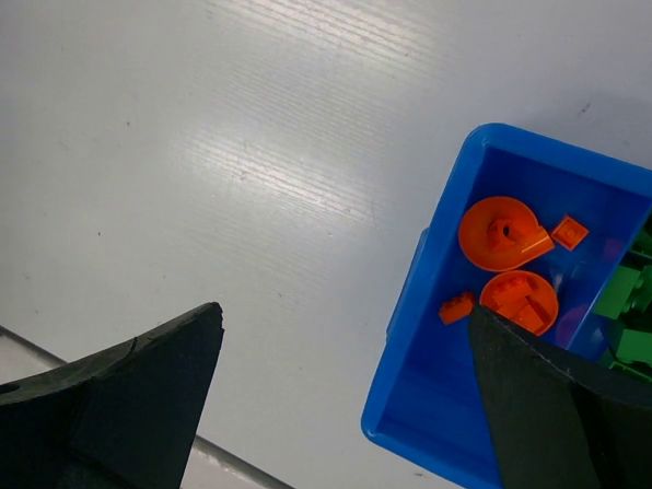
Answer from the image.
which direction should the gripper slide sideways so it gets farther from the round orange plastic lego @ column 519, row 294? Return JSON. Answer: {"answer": "left"}
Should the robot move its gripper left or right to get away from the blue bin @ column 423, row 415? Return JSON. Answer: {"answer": "left"}
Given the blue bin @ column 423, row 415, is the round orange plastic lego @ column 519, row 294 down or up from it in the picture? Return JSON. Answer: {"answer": "up"}
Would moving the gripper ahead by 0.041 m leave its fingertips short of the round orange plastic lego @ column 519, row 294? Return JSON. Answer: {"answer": true}
